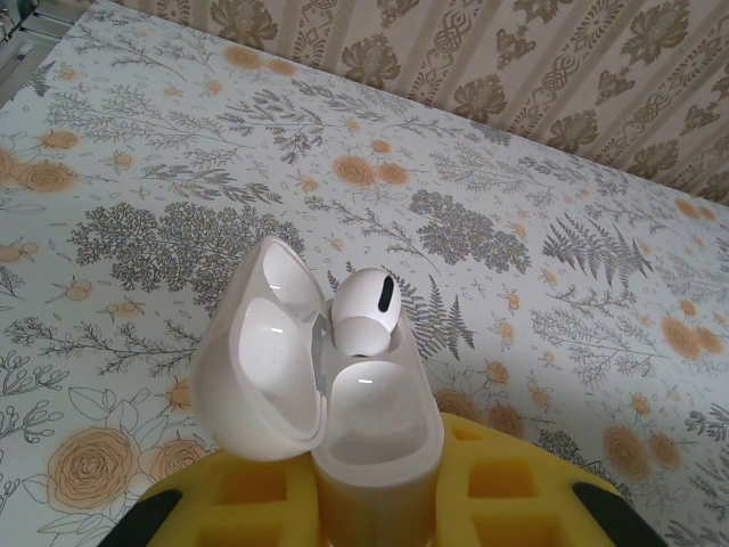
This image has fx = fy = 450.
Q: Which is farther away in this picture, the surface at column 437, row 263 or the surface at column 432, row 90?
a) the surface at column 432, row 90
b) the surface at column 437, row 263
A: a
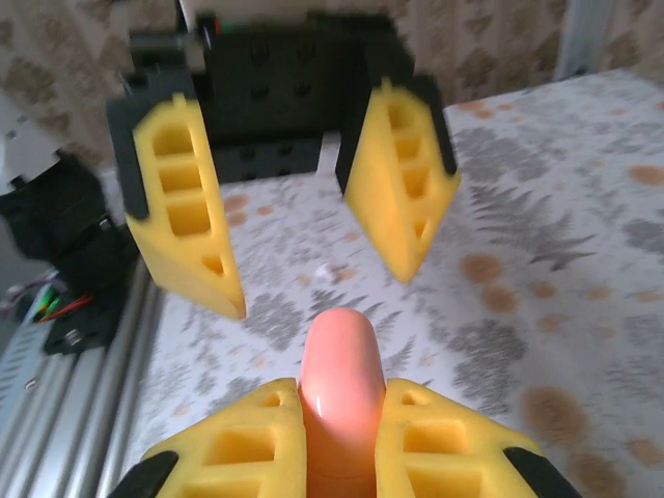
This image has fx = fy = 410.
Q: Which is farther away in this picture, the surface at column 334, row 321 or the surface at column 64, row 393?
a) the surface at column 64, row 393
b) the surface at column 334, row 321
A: a
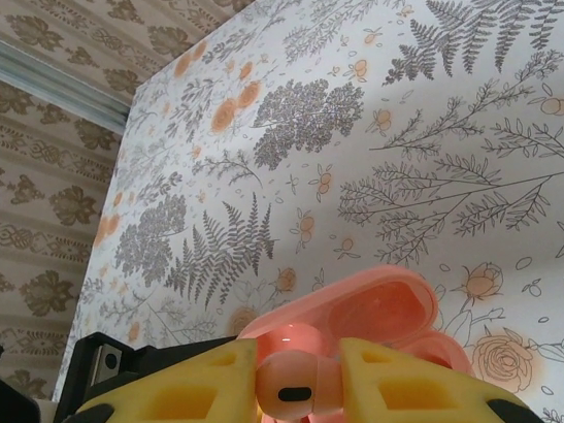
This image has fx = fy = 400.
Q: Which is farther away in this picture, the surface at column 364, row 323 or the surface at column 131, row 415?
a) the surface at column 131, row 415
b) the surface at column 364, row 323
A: b
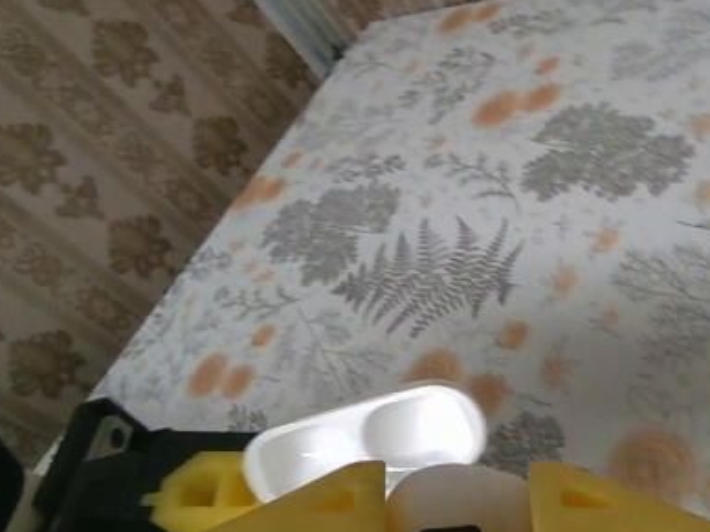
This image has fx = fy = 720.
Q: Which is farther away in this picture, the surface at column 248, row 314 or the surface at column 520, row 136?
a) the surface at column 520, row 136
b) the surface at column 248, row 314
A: b
